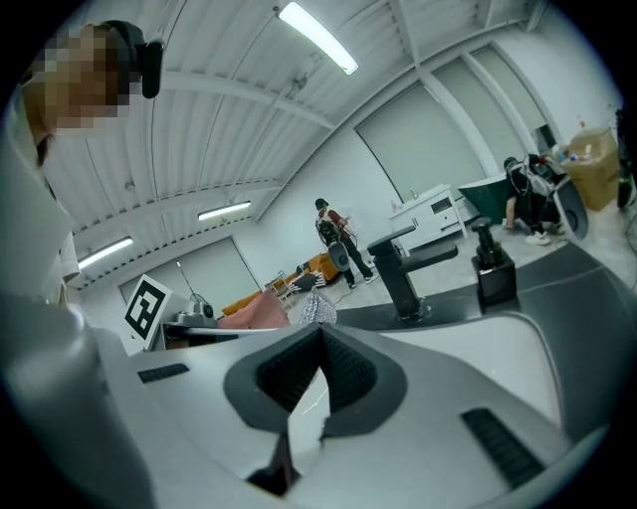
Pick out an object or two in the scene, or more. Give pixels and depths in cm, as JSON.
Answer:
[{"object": "scrubber", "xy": [317, 308], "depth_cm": 15.6}]

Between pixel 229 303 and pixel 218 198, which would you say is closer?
pixel 218 198

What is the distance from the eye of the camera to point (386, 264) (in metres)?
0.271

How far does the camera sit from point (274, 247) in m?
4.785

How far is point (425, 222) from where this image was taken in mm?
1891

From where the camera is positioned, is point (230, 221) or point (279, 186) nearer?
point (279, 186)

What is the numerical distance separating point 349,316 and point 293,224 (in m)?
3.765

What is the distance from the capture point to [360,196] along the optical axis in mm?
2788

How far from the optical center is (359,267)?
7.444 ft

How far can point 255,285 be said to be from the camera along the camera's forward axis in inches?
173.70

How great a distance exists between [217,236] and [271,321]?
3785 mm

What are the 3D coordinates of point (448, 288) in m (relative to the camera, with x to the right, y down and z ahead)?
(1.229, 0.352, 1.156)

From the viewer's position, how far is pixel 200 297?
2.829 metres

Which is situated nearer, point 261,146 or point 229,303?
point 261,146

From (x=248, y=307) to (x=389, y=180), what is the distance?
284.9 centimetres

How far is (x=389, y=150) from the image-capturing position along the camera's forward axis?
2.240 m

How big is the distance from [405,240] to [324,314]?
2.409 m

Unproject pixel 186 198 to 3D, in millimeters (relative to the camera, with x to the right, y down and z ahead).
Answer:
(-2251, -913, 1985)
